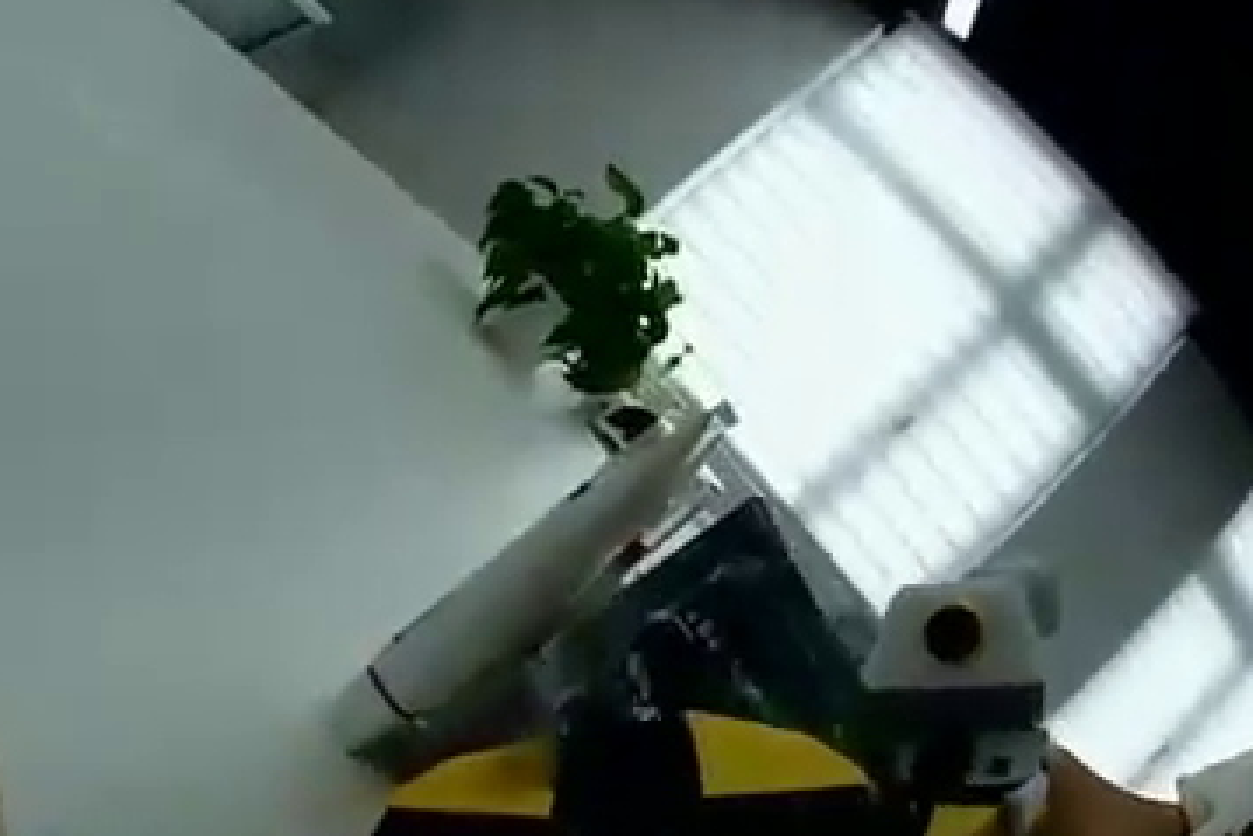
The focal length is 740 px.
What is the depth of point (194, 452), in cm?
28.4
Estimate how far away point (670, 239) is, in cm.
131.9
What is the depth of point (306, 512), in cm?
33.5
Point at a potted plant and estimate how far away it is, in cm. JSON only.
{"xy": [572, 271], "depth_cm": 107.8}
